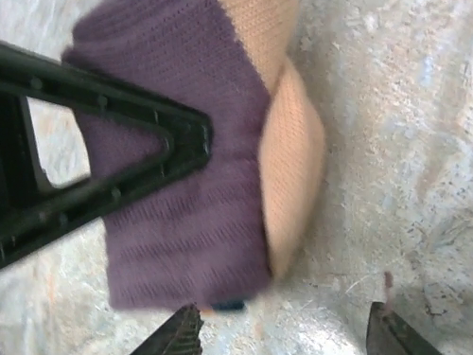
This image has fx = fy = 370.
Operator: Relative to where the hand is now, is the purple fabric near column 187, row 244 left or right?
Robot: left
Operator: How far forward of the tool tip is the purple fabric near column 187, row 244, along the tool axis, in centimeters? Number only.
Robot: 2
